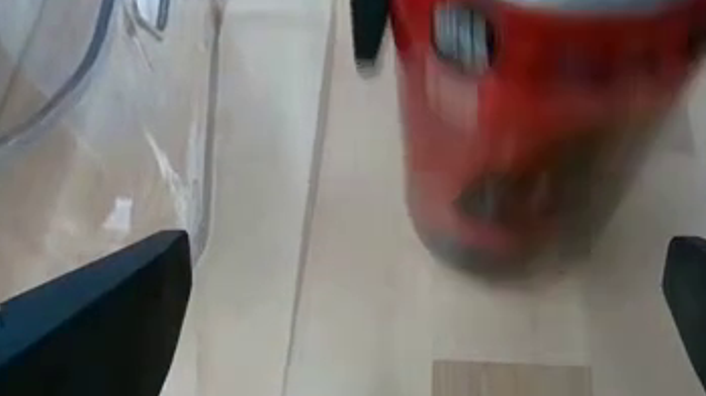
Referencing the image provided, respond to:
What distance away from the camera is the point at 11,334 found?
0.070 metres

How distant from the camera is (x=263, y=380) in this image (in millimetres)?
201

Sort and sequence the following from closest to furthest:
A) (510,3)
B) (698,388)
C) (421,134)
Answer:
(510,3) → (421,134) → (698,388)

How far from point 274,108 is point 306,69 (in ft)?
0.068

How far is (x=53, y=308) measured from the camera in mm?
77

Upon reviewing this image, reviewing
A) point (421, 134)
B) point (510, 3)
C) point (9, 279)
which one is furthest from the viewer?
point (9, 279)

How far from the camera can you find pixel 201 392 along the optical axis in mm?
200

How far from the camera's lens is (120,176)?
235 mm

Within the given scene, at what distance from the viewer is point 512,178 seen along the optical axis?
135 mm

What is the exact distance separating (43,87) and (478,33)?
0.206 meters

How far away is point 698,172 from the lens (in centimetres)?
22.1

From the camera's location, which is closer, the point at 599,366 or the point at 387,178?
the point at 599,366

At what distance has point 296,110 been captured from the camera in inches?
9.55

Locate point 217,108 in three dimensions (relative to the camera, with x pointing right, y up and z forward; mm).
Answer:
(-51, 34, 245)

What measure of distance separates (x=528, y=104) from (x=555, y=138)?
1.2 centimetres

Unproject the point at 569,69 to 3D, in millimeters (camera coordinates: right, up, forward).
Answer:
(34, 21, 102)

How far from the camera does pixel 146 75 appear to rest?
0.254 meters

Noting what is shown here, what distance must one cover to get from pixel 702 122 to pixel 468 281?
106mm

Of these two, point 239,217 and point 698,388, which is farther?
point 239,217

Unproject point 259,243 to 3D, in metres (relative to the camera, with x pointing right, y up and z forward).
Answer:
(-0.031, -0.015, 0.220)

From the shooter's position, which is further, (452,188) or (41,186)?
(41,186)

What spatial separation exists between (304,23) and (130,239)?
10.7 centimetres

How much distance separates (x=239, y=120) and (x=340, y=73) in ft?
0.138
